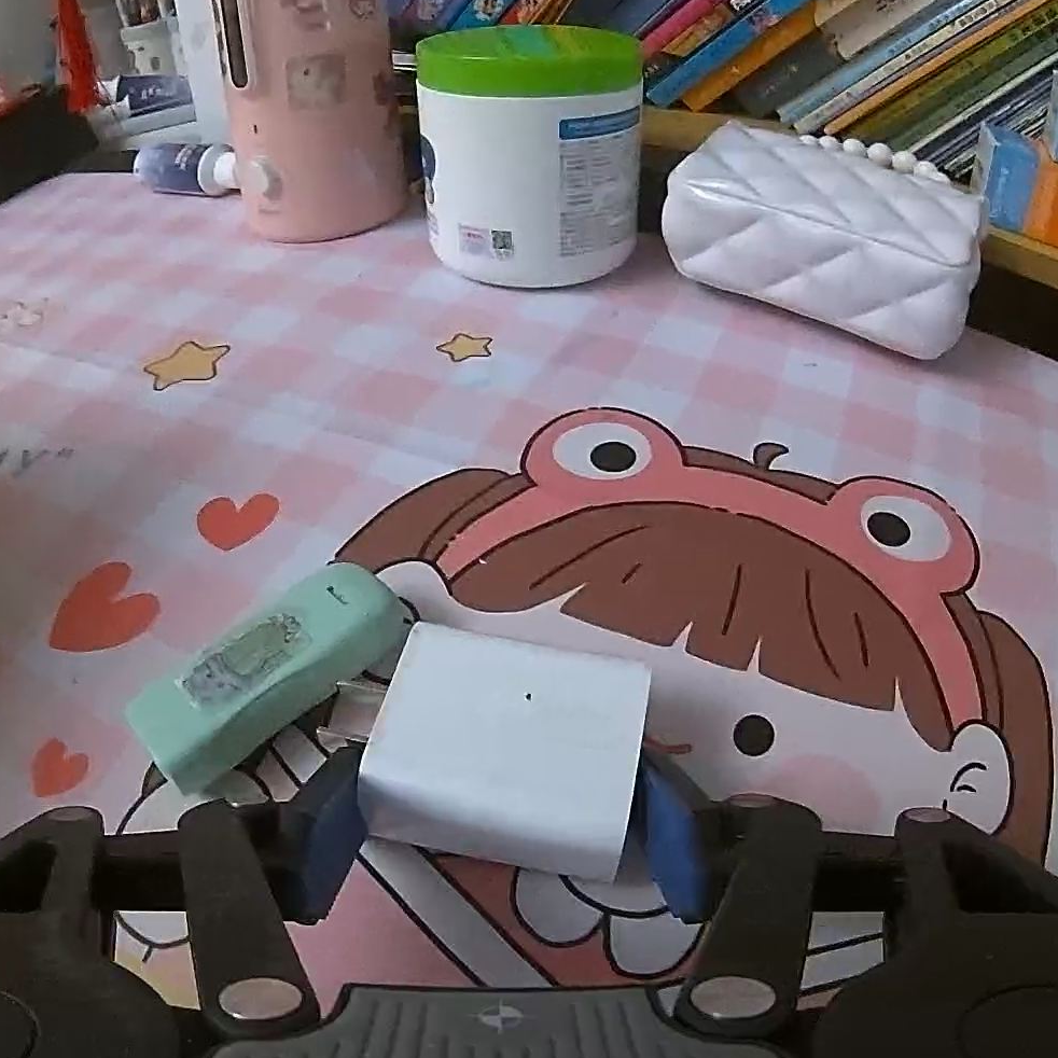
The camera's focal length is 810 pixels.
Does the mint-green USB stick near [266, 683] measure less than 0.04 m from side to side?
Yes.
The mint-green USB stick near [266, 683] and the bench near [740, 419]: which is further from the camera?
In terms of distance to the camera, between the mint-green USB stick near [266, 683] and the bench near [740, 419] the larger belongs to the bench.
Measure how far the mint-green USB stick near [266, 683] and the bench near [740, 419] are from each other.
The segment joining the mint-green USB stick near [266, 683] and the bench near [740, 419] has a length of 17.4 cm.
